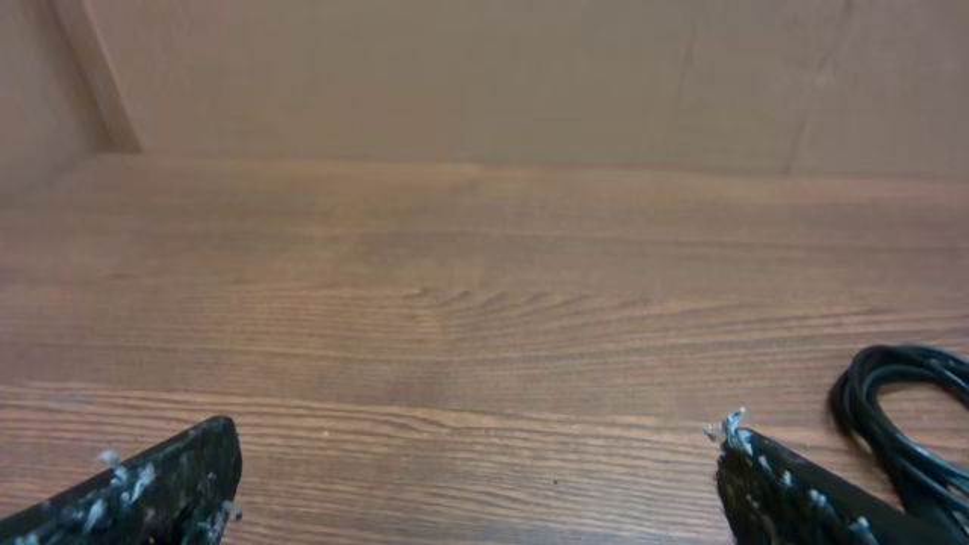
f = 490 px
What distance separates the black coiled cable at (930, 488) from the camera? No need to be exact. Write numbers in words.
twenty-five centimetres

